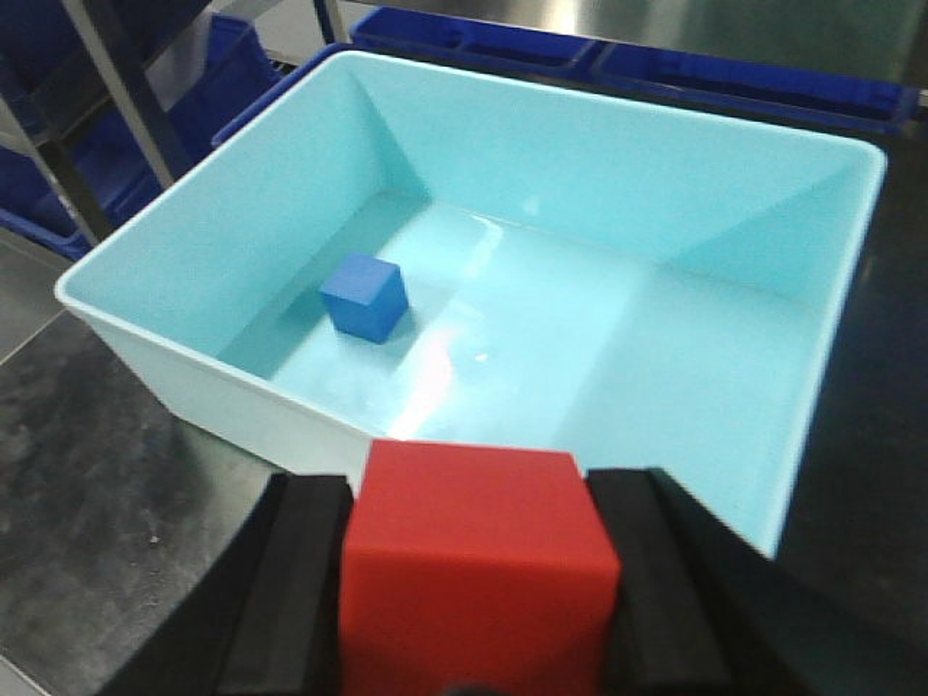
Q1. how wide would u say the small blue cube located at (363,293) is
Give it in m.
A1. Best guess: 0.046 m.

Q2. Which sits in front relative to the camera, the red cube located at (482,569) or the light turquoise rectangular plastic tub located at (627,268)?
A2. Closer: the red cube

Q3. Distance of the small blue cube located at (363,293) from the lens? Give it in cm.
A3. About 40.2 cm.

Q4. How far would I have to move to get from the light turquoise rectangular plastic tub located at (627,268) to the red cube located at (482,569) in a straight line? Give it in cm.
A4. The distance is about 36.6 cm.

